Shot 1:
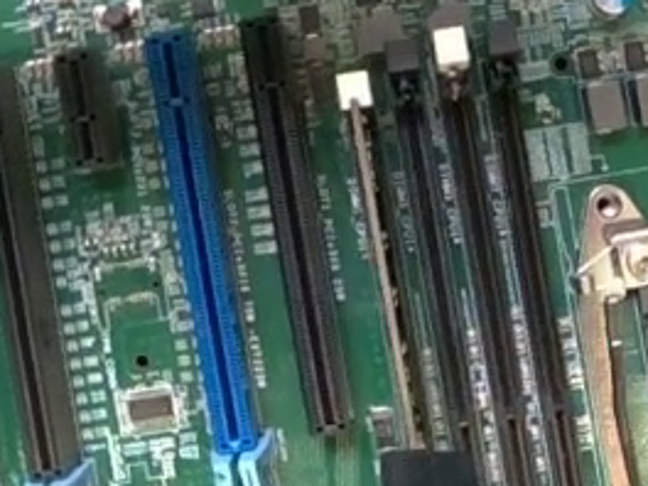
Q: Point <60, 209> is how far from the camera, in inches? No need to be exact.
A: I'd estimate 9 in.
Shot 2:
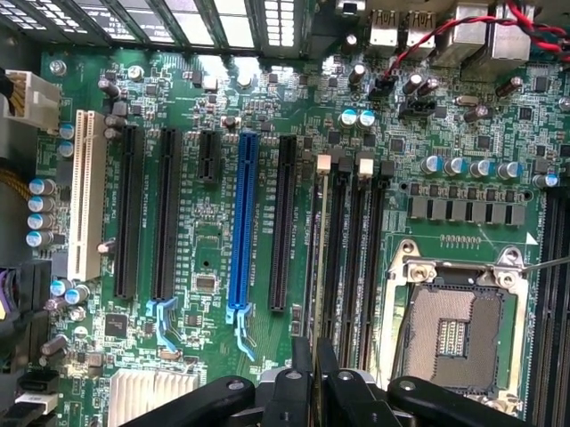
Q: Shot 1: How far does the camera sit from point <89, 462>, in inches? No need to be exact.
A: Roughly 9 in from the viewpoint.
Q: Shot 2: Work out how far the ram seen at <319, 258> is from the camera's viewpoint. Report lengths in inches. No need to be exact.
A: About 7 in from the camera.
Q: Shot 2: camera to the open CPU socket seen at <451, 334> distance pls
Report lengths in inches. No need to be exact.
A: 7 in or so.
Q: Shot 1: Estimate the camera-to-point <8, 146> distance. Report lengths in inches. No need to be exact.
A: The camera is 8 in from point <8, 146>.
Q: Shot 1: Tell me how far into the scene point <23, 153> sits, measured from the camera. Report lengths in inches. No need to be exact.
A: 9 in or so.
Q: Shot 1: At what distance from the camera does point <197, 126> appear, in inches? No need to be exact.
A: Somewhere near 8 in.
